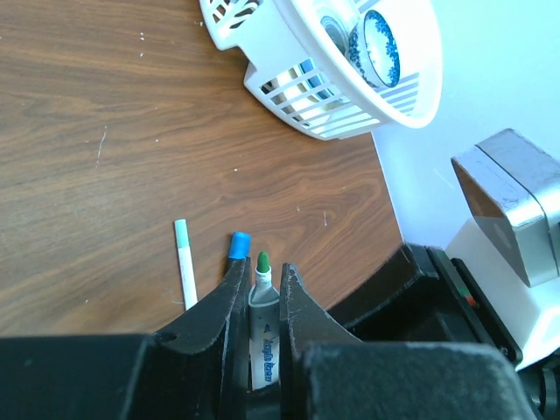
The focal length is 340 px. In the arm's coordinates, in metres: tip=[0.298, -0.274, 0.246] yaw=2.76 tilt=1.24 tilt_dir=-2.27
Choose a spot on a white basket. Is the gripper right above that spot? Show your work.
White basket: pixel (281, 34)
Where the gripper would land: (104, 288)
Offset right in the image ≈ 0.109 m
Offset up in the image ≈ 0.272 m
Image right, in the arm's axes = (cos(yaw), sin(yaw)) = (cos(2.76), sin(2.76)) = (-0.928, 0.372)
Image up, in the arm's axes = (-sin(yaw), cos(yaw)) = (-0.372, -0.928)
Move = offset right × image right + offset up × image up = 0.109 × (-0.928, 0.372) + 0.272 × (-0.372, -0.928) = (-0.202, -0.212) m
Goal = tip + move = (0.298, -0.274) + (-0.202, -0.212) = (0.096, -0.486) m
Distance to move = √((-0.202)² + (-0.212)²) = 0.293 m
Lined up (within 0.02 m)? 0.293 ≥ 0.02, so no
